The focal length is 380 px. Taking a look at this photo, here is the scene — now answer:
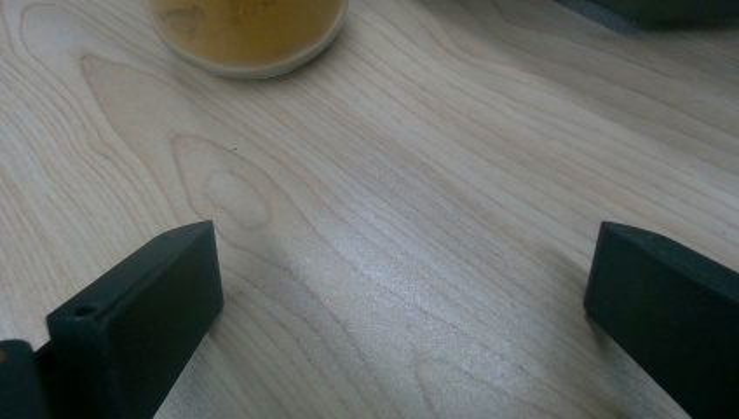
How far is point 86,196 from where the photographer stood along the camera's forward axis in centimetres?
10.1

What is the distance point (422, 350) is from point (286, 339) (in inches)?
1.17

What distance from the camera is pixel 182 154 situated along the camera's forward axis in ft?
0.350

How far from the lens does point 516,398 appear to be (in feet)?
0.251

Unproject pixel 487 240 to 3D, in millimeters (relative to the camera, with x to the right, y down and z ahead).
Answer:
(29, 7, 93)

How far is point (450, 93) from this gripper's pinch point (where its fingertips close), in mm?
45

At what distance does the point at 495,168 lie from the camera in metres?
0.103

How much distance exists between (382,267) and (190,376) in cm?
4.7

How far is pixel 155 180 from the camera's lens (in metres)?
0.103

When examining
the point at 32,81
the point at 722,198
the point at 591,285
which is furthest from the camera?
the point at 32,81

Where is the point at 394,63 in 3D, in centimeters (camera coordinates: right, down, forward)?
(0.8, -4.7, 12.2)

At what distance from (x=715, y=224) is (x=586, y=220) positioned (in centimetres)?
3.2

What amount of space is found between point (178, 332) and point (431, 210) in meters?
0.062

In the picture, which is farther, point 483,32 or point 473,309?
point 483,32

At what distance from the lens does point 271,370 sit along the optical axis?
80 mm

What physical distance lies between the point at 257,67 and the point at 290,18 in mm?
17

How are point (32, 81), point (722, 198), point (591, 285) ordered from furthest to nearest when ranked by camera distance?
1. point (32, 81)
2. point (722, 198)
3. point (591, 285)

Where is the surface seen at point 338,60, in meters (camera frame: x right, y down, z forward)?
(-0.010, -0.048, 0.123)

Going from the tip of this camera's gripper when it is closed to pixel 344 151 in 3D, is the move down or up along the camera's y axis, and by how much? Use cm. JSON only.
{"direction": "up", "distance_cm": 2.3}

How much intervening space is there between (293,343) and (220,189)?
46 mm

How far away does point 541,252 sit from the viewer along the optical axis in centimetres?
9.1

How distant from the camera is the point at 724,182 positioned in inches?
3.93

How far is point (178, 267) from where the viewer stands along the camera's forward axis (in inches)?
2.47

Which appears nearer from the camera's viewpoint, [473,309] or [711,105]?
[473,309]

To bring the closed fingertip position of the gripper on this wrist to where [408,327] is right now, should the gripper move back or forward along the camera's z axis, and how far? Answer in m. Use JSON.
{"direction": "back", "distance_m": 0.029}

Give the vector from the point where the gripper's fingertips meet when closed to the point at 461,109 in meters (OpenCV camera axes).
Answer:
(0.019, -0.036, 0.000)
